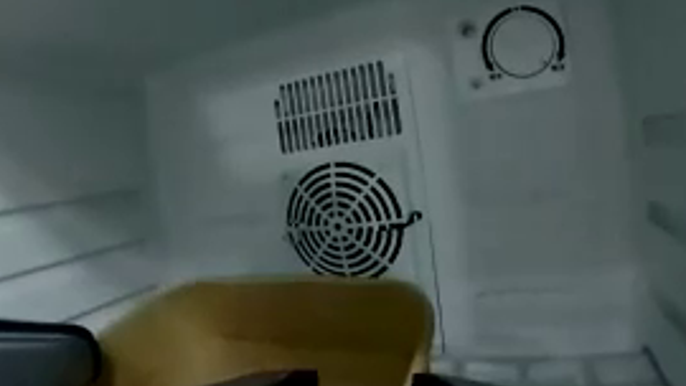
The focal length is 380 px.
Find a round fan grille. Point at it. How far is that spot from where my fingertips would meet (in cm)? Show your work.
Where the fingertips would meet: pixel (338, 372), depth ~ 10.7 cm
Round fan grille: pixel (344, 217), depth ~ 23.9 cm
Forward = object depth - fingertip depth = 23.9 - 10.7 = 13.2 cm
Right of the fingertips ~ -0.4 cm
Down from the fingertips ~ -3.7 cm
Total distance = sqrt(forward**2 + right**2 + down**2) = sqrt(13.2**2 + (-0.4)**2 + (-3.7)**2) = 13.7 cm
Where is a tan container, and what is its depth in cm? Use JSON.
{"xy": [201, 333], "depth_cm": 18.9}
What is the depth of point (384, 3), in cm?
22.0
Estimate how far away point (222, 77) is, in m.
0.274
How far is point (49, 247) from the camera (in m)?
0.219
